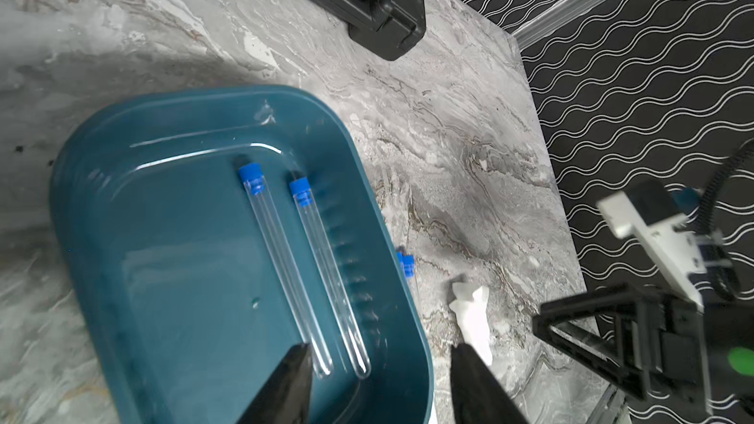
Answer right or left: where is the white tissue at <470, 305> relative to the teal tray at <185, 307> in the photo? right
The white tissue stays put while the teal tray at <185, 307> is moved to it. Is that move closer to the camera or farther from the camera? farther
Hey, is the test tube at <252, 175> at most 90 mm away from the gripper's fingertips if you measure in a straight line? no
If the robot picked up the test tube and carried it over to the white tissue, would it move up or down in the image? down
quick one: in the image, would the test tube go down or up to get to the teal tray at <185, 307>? down
